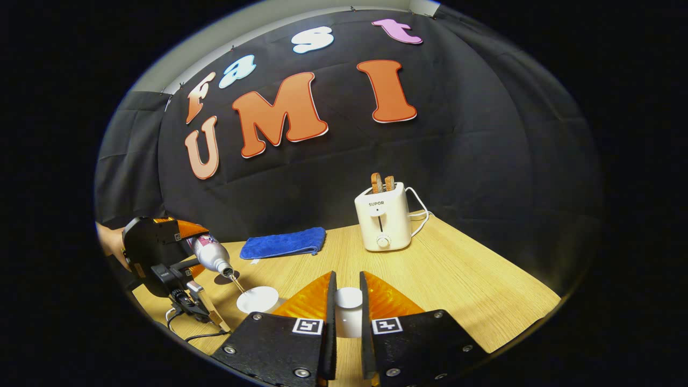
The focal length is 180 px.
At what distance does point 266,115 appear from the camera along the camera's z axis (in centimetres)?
55.0

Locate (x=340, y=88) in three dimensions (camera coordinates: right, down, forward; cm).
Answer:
(-1.7, -44.7, 49.9)

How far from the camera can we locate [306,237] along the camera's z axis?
0.592 metres

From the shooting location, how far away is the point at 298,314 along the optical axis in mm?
74

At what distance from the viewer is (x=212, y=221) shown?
2.336 feet

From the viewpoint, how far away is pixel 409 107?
19.10 inches

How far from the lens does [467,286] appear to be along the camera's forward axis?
193 millimetres

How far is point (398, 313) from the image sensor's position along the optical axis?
2.84 inches

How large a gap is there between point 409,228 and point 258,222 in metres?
0.627

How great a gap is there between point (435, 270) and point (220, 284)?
0.560m

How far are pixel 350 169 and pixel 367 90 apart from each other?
1.126ft

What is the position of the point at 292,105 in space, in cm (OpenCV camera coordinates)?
(-19.6, -39.6, 53.1)

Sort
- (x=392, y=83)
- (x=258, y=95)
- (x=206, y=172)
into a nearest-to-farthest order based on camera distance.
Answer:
(x=392, y=83)
(x=258, y=95)
(x=206, y=172)

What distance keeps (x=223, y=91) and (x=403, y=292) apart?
1.111 meters

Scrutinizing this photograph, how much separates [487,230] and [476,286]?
46.7cm

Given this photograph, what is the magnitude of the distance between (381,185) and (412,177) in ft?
0.536

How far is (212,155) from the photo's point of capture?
2.021 feet

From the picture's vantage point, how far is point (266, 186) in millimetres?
646

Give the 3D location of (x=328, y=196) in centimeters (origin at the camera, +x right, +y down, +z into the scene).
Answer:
(-6.4, -0.9, 64.1)

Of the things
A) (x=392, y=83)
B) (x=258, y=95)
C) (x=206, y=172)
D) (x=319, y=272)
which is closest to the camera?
(x=319, y=272)

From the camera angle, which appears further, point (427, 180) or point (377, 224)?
point (427, 180)

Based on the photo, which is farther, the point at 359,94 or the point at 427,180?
the point at 427,180

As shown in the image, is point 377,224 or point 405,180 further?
point 405,180
